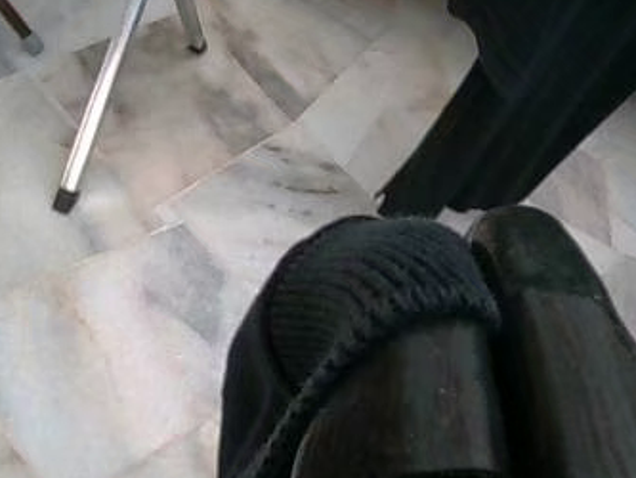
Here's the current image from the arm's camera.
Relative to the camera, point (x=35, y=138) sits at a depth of 1.07 m.
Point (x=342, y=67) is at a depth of 1.41 m.
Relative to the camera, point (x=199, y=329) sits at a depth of 0.96 m.
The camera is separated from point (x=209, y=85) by 1.26 m.
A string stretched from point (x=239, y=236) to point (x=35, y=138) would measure 0.30 m.
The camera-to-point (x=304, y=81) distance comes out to 1.35 m.
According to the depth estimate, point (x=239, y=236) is 1.08 m from the camera.
